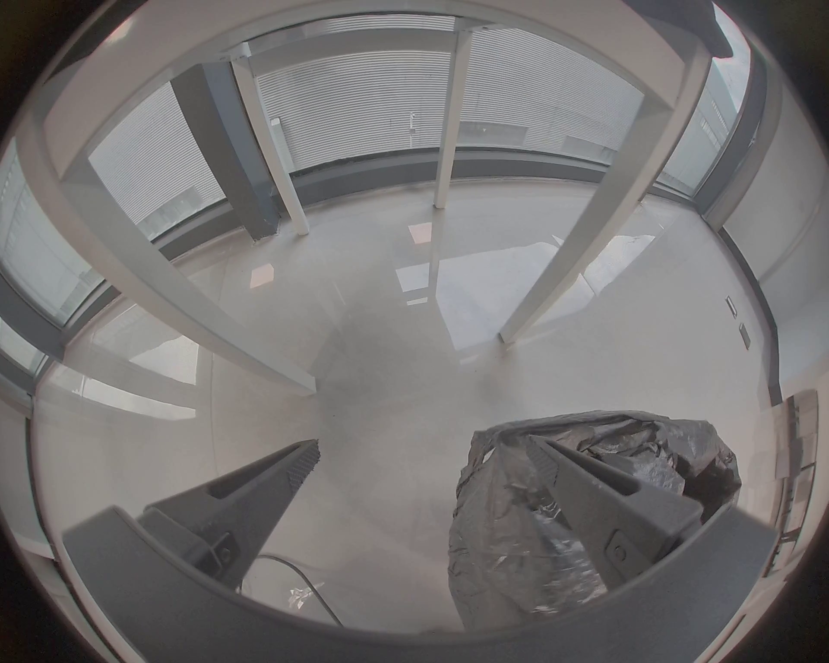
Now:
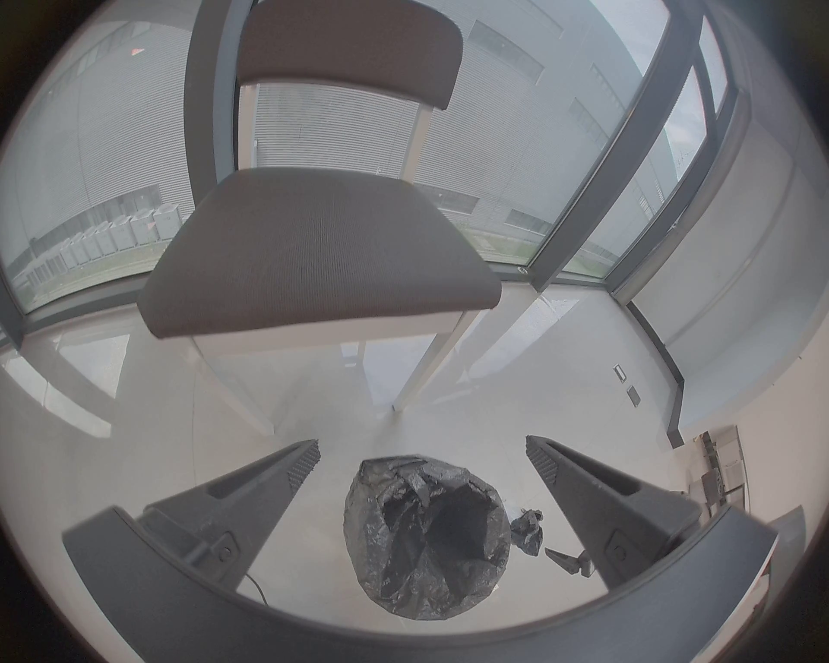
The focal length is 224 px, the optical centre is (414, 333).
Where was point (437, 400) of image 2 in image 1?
[558, 327]
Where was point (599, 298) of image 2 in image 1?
[692, 219]
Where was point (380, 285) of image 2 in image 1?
out of view
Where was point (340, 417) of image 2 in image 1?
[417, 360]
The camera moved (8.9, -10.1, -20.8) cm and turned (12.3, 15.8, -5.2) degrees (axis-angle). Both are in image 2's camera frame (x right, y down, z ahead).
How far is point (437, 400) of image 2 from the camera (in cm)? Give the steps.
Match in image 1: (558, 327)
Lens distortion: too large to triangulate
Estimated depth ≈ 63.8 cm
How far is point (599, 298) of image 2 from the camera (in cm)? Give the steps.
Match in image 1: (692, 219)
Lens distortion: too large to triangulate
Estimated depth ≈ 169.8 cm
